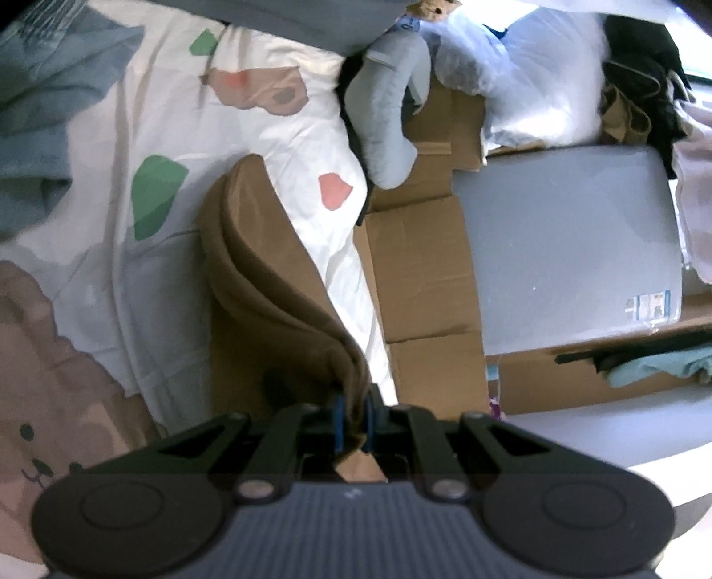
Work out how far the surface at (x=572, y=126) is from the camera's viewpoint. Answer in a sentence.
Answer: Seen from the camera, the surface at (x=572, y=126) lies at a depth of 18.7 in.
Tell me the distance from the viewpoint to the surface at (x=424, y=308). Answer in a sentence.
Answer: The surface at (x=424, y=308) appears at a camera distance of 27.3 in.
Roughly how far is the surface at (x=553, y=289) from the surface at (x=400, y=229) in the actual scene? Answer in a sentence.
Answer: In the real scene, the surface at (x=553, y=289) and the surface at (x=400, y=229) are separated by 14.3 in, point to point.
